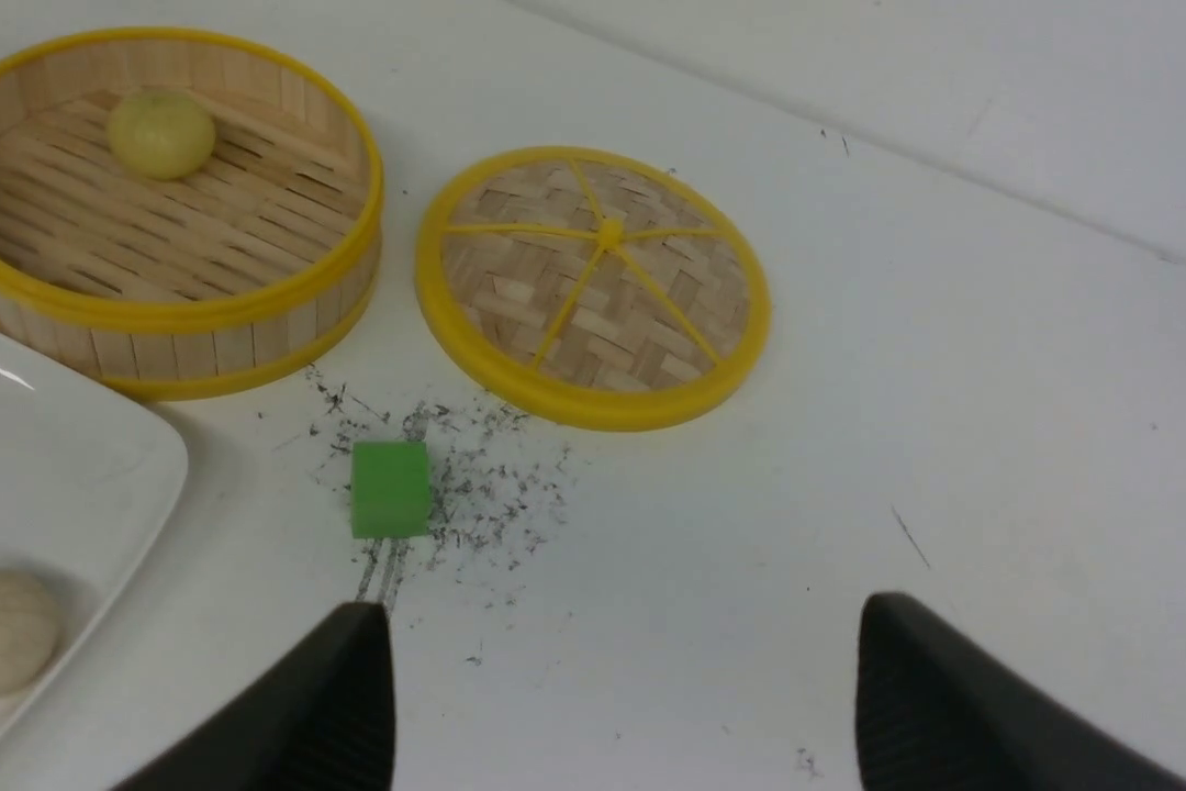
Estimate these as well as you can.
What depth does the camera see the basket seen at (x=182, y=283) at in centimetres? 51.4
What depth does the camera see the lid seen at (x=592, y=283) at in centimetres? 57.7
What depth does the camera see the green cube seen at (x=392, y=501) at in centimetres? 46.5
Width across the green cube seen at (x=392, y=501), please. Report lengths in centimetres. 3.6
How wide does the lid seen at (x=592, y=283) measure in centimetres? 21.3
